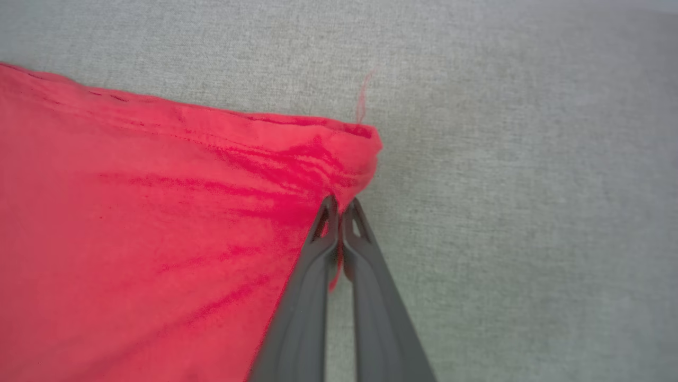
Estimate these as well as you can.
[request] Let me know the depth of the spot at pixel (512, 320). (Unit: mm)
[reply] 122mm
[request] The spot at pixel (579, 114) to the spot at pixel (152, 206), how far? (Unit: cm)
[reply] 22.8cm
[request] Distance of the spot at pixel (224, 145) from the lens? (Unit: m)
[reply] 0.133m
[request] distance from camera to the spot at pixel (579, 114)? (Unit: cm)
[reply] 13.4cm
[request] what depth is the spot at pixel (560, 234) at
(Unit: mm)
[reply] 125mm
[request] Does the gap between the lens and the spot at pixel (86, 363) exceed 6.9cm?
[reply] yes
